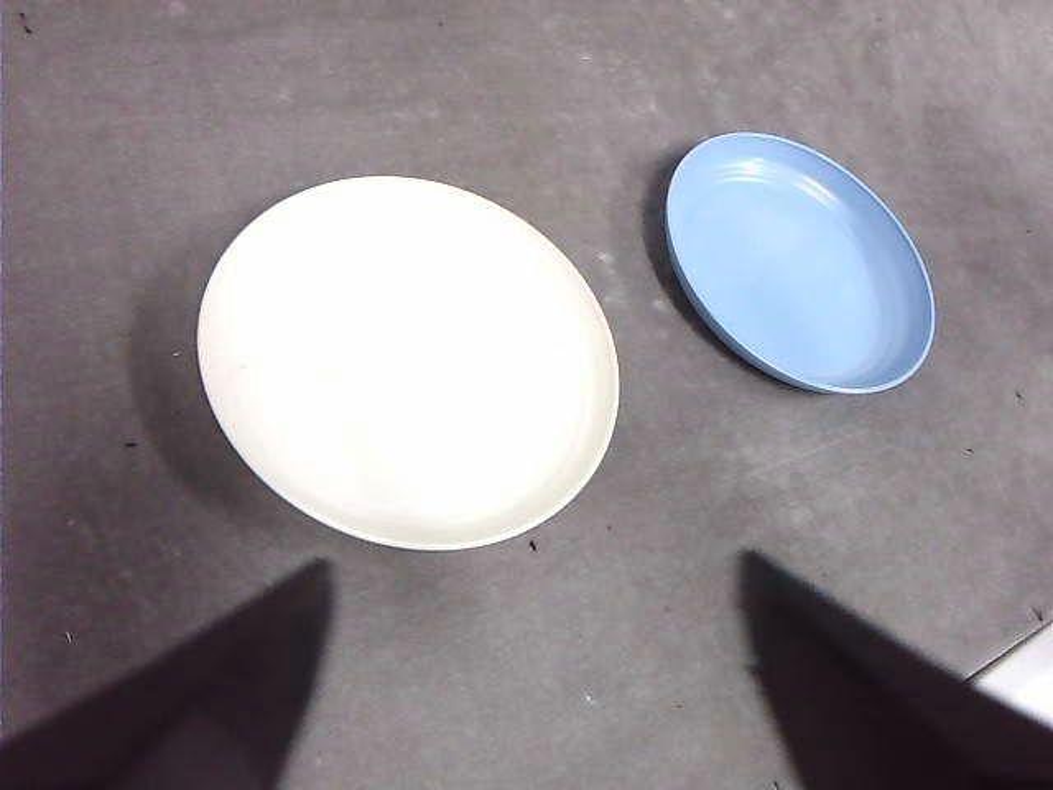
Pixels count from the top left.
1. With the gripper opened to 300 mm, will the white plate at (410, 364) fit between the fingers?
Yep.
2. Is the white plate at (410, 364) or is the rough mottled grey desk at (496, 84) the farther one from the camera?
rough mottled grey desk
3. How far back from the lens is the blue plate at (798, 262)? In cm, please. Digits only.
50.9
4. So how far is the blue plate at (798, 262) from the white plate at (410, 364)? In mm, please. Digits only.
284
